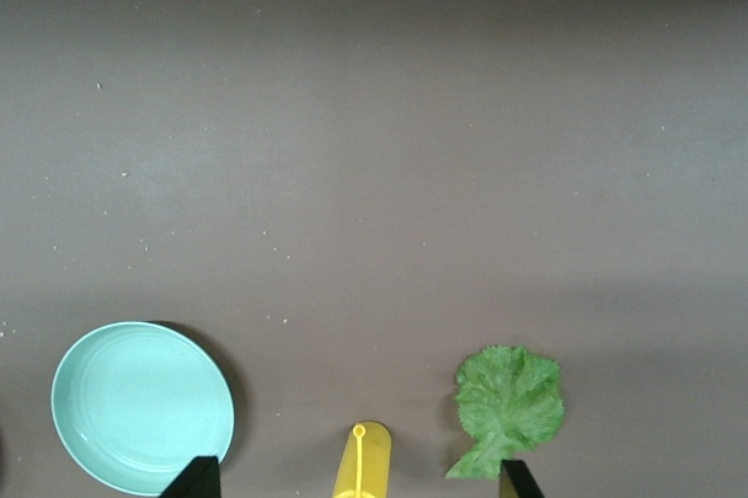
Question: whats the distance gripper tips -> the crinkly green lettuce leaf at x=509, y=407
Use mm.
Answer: about 370 mm

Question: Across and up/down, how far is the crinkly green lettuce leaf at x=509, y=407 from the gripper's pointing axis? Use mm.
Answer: 135 mm to the right; 97 mm down

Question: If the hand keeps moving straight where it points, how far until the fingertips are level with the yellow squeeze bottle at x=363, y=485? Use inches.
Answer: about 9.1 in

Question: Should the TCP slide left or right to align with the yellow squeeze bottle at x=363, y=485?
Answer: left

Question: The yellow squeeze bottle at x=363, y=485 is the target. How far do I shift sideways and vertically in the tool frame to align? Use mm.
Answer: 15 mm to the left; 129 mm down

